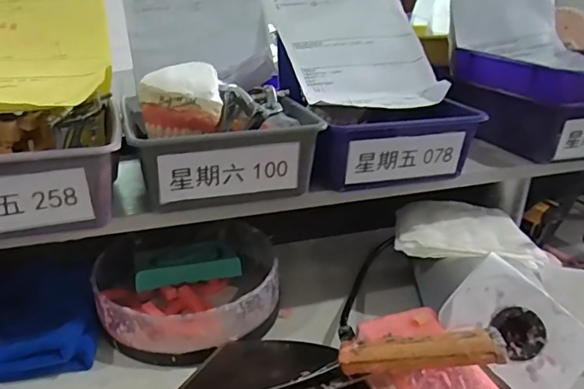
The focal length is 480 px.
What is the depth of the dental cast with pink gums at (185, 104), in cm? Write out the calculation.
Opposite edges: (138, 99), (222, 100)
True size ≈ 6.7 cm
Apparent size = sqrt((222 - 138)^2 + (100 - 99)^2) = 84 px
Distance from the camera = focal length * true size / apparent size = 480 * 6.7 / 84 = 38.3 cm
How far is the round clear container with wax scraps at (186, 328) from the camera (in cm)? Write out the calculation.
Opposite edges: (92, 291), (279, 291)
True size ≈ 18.9 cm
Apparent size = 279 - 92 = 187 px
Distance from the camera = focal length * true size / apparent size = 480 * 18.9 / 187 = 48.5 cm
